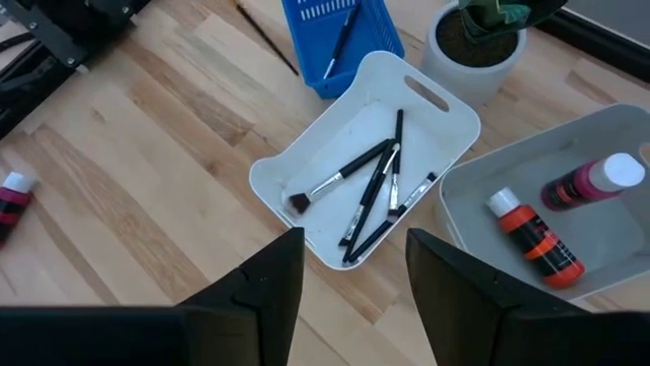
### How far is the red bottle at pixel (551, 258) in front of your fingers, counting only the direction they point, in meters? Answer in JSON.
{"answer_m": 0.163}

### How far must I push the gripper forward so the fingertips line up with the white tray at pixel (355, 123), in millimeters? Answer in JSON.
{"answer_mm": 305}

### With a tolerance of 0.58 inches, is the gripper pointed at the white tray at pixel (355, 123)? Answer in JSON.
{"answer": false}

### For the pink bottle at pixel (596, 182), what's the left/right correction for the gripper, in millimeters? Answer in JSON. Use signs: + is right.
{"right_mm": 210}

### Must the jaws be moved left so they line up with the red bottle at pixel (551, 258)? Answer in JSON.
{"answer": false}

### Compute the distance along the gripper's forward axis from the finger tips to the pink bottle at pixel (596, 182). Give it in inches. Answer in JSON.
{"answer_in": 6.1}

